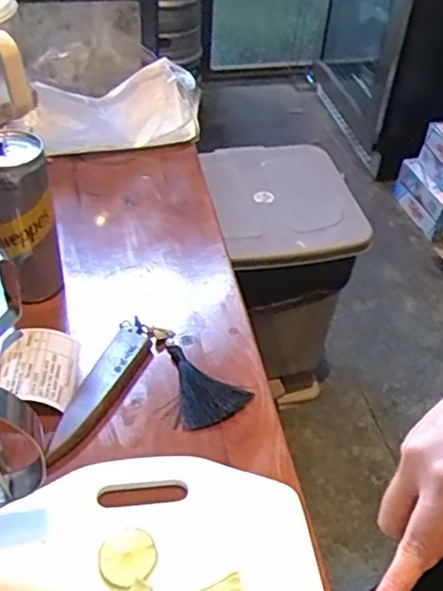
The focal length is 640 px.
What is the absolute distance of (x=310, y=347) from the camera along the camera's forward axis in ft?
4.582

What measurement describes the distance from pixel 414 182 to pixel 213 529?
1833 mm

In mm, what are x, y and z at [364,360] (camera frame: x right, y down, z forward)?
(347, 159, 1575)

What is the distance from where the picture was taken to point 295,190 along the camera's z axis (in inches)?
47.05

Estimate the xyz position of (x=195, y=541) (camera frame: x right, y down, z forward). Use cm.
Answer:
(-1.7, 16.0, 41.0)

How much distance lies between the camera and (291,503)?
0.438 m

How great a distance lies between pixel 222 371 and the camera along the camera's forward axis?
0.540 m

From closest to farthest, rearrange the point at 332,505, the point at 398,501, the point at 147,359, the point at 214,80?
the point at 398,501 → the point at 147,359 → the point at 332,505 → the point at 214,80

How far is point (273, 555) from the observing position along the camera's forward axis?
410 mm

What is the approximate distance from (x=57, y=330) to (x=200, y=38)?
2.252 metres

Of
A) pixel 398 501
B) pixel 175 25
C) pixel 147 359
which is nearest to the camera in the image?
pixel 398 501

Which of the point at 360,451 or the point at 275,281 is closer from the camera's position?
the point at 275,281

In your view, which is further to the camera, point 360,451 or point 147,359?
point 360,451

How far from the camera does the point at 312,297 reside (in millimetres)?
1183

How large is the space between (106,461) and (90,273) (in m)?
0.373

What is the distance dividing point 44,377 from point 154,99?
0.401 metres

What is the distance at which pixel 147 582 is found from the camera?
389 mm

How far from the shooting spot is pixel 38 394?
1.595 ft

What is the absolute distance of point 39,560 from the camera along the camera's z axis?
0.395 metres

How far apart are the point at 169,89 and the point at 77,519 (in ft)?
1.726

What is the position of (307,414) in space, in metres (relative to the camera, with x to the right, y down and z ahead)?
(0.189, 0.262, 1.411)

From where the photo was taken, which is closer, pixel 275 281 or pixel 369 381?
pixel 275 281

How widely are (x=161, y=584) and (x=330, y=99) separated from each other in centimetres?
245.0
